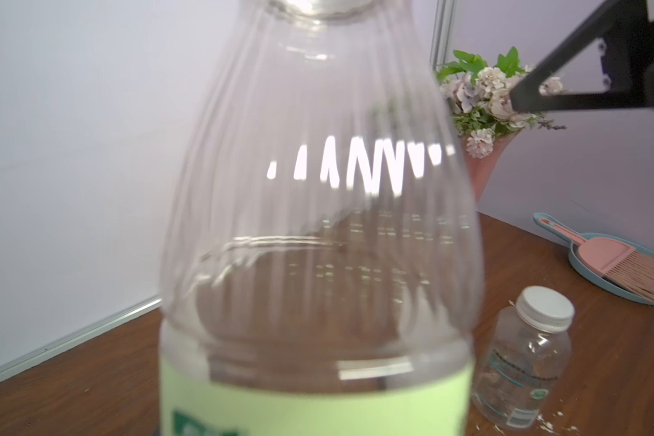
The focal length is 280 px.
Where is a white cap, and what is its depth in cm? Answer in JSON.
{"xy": [545, 309], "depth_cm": 26.6}
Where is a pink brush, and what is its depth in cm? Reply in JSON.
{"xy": [617, 267], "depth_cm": 47.8}
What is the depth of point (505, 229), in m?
0.622
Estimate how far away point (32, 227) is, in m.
0.415
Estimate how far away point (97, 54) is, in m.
0.375
